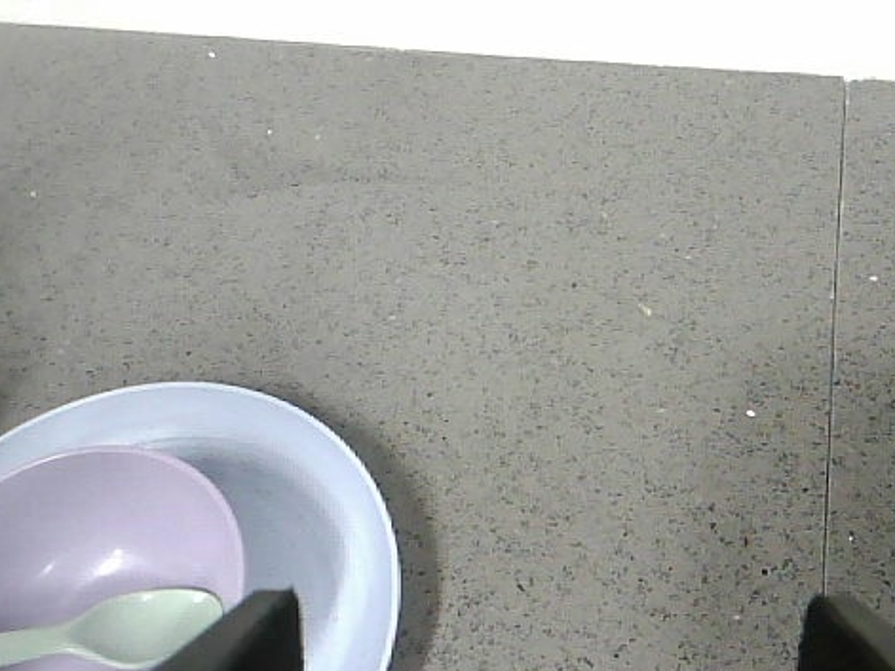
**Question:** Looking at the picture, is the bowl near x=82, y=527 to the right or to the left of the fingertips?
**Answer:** Left.

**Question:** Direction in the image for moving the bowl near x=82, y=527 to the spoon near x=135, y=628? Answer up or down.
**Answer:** Down.

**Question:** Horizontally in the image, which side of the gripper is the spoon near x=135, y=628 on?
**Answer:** Left.

